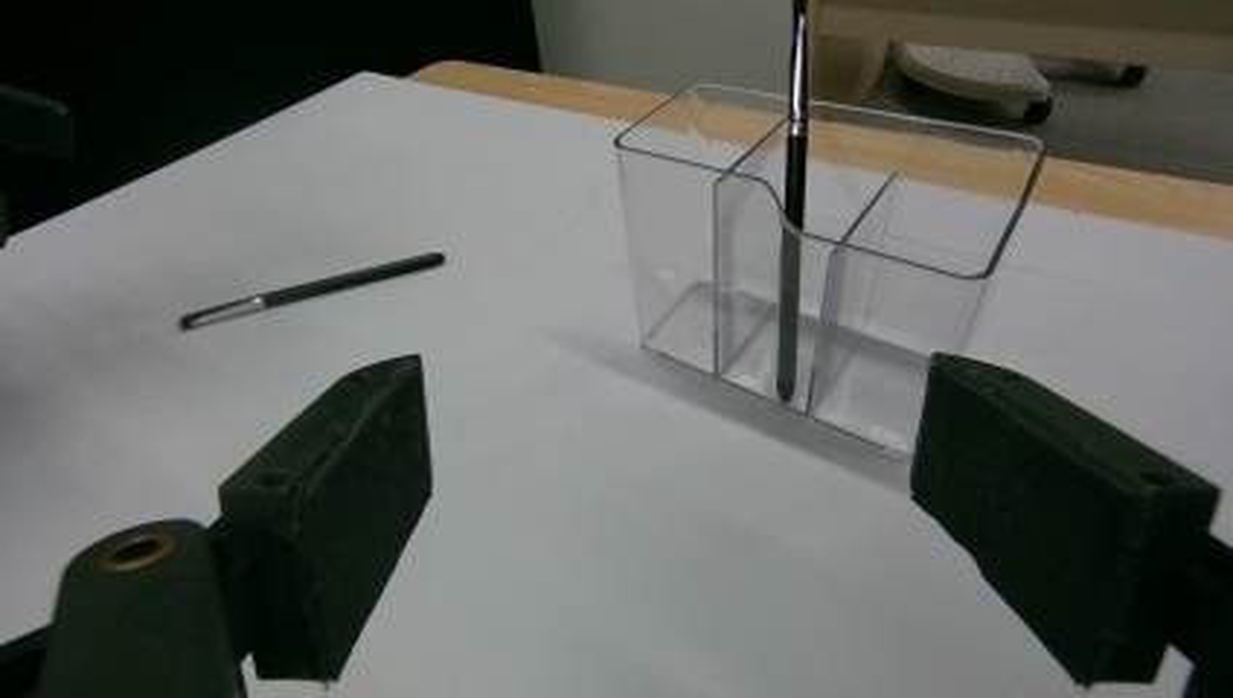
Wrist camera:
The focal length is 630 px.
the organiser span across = 12 centimeters
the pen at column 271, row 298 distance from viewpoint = 35 centimeters
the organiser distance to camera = 23 centimeters
